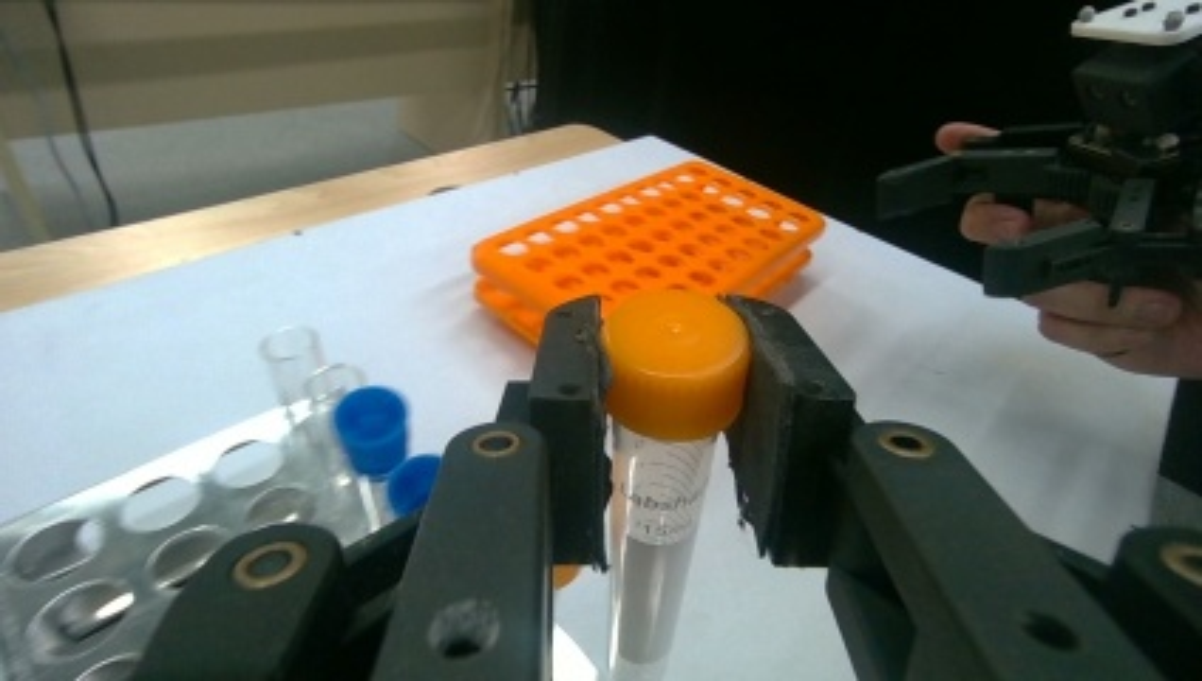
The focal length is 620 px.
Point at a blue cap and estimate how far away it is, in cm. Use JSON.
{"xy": [369, 412], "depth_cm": 14.0}
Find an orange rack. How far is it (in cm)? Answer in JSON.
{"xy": [690, 231], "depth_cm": 40.3}
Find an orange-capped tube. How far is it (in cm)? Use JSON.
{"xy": [673, 333], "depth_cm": 9.5}
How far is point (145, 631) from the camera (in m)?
0.14
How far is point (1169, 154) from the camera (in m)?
0.25
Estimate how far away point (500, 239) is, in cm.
35.7
